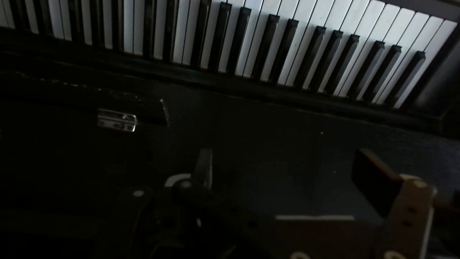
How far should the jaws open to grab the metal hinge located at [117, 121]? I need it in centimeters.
2.1
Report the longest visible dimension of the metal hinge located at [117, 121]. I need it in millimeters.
46
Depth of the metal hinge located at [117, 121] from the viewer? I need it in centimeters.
31.6
